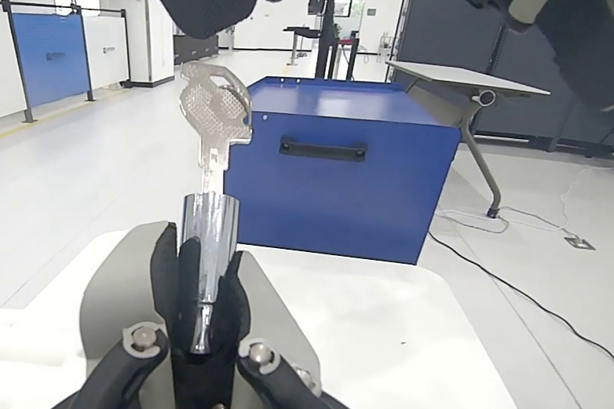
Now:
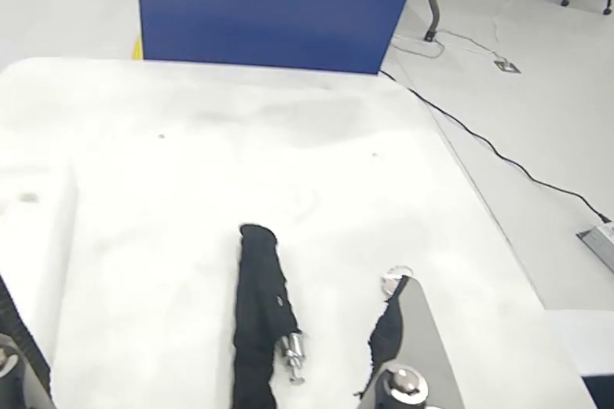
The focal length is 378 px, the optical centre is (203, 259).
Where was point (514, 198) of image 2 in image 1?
[601, 384]
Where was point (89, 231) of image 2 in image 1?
hidden
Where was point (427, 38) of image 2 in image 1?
[490, 214]
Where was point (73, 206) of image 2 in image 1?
hidden
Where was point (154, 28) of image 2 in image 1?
hidden
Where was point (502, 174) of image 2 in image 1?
[585, 356]
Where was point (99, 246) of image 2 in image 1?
hidden
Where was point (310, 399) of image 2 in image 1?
out of view
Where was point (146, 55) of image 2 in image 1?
hidden
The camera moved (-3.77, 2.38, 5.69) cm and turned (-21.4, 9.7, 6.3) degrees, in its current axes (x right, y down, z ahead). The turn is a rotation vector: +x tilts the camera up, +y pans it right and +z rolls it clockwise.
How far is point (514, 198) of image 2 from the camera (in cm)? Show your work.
In image 1: (601, 384)
Lens distortion: too large to triangulate
Depth by eye ≈ 136.1 cm
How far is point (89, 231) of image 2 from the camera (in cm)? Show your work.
In image 1: hidden, so can't triangulate
Depth by eye ≈ 34.7 cm
